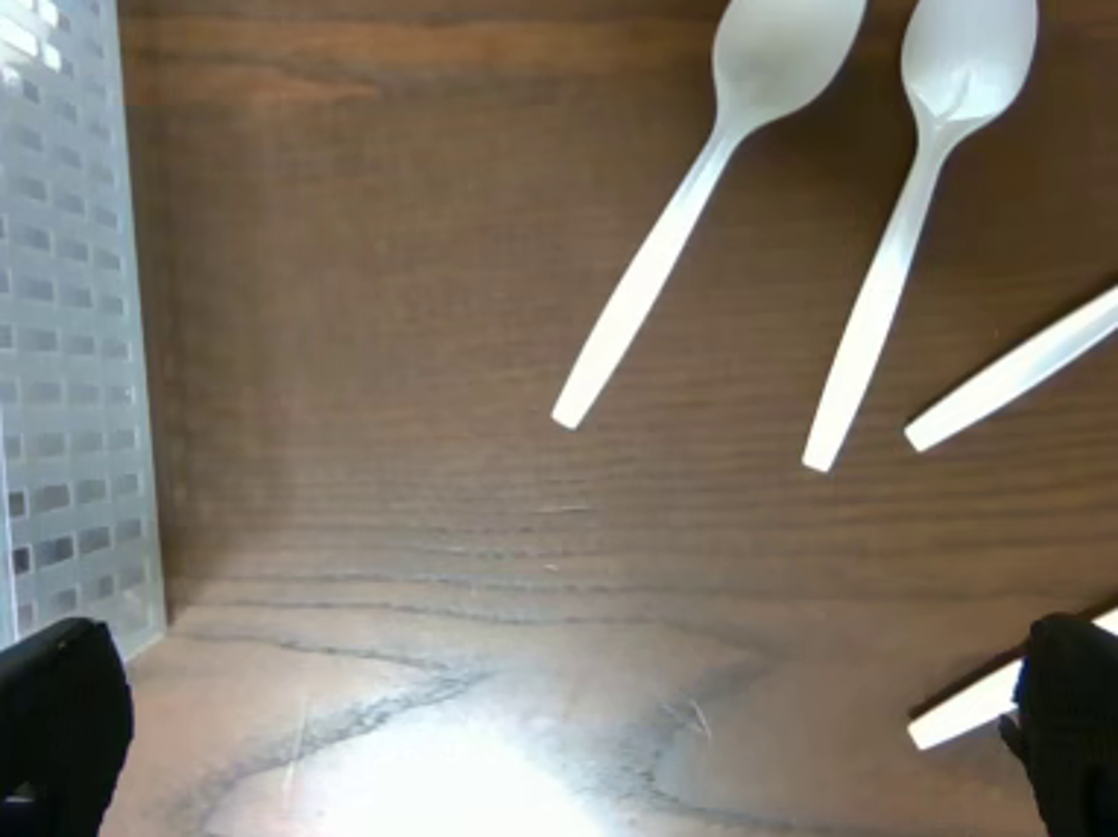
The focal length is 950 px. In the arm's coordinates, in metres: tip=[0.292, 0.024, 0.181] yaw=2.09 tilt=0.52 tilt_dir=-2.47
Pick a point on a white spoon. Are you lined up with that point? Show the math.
White spoon: pixel (791, 16)
Going straight down, the gripper lands at: (611, 519)
Gap right in the picture ≈ 0.052 m
Gap up in the picture ≈ 0.148 m
Picture right, in the arm's axes = (cos(yaw), sin(yaw)) = (cos(2.09), sin(2.09)) = (-0.496, 0.868)
Picture up, in the arm's axes = (-sin(yaw), cos(yaw)) = (-0.868, -0.496)
Move = gap right × picture right + gap up × picture up = 0.052 × (-0.496, 0.868) + 0.148 × (-0.868, -0.496) = (-0.154, -0.028) m
Target = tip + move = (0.292, 0.024) + (-0.154, -0.028) = (0.138, -0.004) m
Length of the move = √((-0.154)² + (-0.028)²) = 0.157 m
Lined up (within 0.02 m)? 0.157 ≥ 0.02, so no
